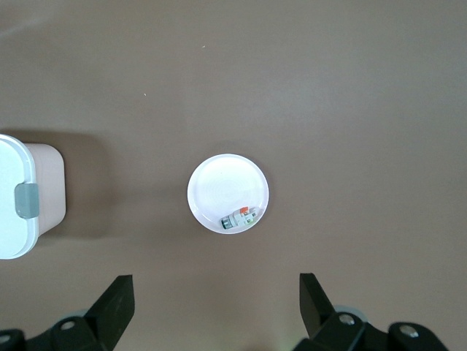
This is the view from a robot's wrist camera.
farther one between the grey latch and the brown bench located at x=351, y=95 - The brown bench.
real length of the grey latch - 0.067 m.
